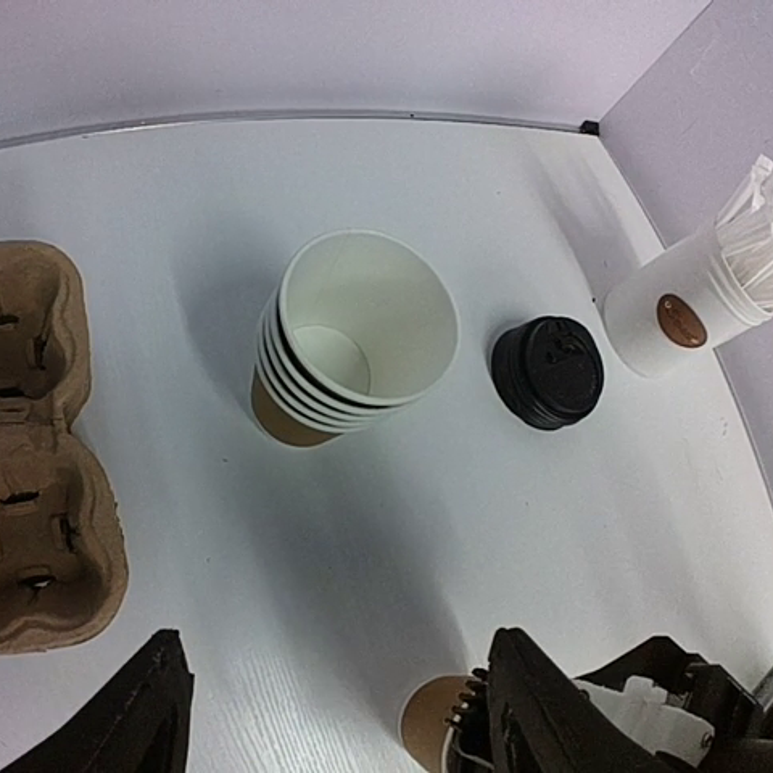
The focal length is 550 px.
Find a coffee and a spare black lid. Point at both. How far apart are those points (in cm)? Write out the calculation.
Coffee: pixel (427, 727), depth ≈ 27.2 cm
Spare black lid: pixel (548, 371), depth ≈ 40.4 cm
Difference in the image plane ≈ 23.6 cm
Depth difference = 40.4 − 27.2 = 13.2 cm
Distance = √(difference in the image plane² + depth difference²) = √(23.6² + 13.2²) = 27.0 cm
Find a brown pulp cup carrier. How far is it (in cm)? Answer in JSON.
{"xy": [7, 437], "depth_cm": 22.3}
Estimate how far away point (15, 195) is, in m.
0.359
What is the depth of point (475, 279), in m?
0.466
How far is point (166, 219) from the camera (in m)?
0.392
